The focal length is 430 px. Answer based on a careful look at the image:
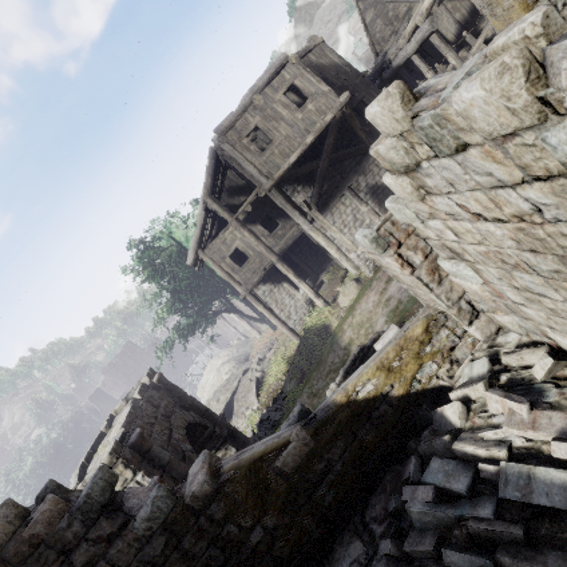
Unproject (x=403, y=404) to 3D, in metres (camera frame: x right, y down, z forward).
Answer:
(1.99, 1.95, 7.09)

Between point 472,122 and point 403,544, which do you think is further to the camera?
point 403,544

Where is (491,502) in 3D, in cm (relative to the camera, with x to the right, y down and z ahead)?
(231, 238, 477)

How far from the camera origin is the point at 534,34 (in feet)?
7.46

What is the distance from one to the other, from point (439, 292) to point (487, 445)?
7.66ft

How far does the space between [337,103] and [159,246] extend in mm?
19899

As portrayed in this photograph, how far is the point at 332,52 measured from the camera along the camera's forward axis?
19111 millimetres

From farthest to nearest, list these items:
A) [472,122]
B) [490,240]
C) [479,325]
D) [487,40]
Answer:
[487,40], [479,325], [490,240], [472,122]

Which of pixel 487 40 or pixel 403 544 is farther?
pixel 487 40

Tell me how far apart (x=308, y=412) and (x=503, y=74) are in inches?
248

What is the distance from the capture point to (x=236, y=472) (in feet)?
22.7

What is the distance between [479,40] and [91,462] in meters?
21.1

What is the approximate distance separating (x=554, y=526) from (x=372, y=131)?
1844 centimetres

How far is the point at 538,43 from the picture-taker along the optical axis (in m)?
2.30

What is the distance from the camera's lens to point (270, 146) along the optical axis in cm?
1743

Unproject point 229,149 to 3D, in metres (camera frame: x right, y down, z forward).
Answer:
(-2.18, -5.59, 17.40)

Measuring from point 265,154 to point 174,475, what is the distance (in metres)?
11.9

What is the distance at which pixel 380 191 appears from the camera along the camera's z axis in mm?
20110

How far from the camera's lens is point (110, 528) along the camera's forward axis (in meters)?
6.82

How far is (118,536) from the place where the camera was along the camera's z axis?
6853 millimetres

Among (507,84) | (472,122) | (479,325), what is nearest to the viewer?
(507,84)

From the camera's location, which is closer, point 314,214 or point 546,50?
point 546,50

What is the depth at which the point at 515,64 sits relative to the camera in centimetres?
200
